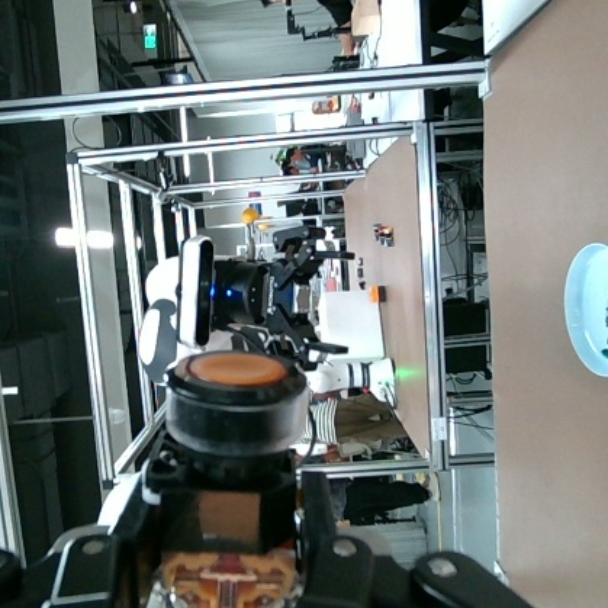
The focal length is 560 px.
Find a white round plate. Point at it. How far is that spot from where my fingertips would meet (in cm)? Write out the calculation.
Where the fingertips would meet: pixel (236, 504), depth: about 16.4 cm
White round plate: pixel (604, 274), depth: about 76.9 cm
Forward = object depth - fingertip depth = 76.9 - 16.4 = 60.5 cm
Right of the fingertips: about 46.7 cm
Down from the fingertips: about -9.4 cm
Distance = sqrt(forward^2 + right^2 + down^2) = sqrt(60.5^2 + 46.7^2 + (-9.4)^2) = 77.0 cm
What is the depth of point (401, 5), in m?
1.999
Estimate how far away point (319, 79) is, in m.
1.191
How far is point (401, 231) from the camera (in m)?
2.231
